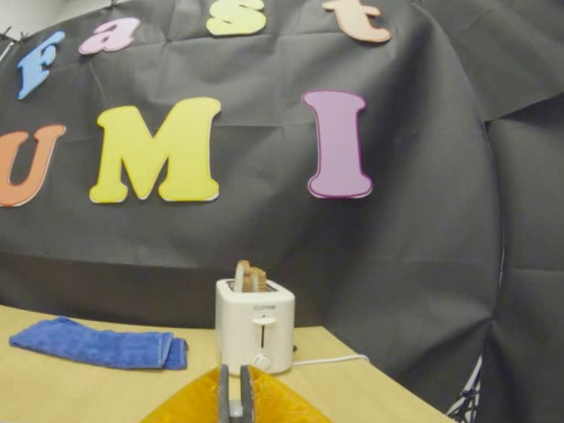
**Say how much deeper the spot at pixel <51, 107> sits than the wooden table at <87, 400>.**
17.0 in.

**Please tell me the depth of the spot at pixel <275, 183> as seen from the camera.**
27.9 in.

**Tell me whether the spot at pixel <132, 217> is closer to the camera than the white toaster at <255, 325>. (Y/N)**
N.

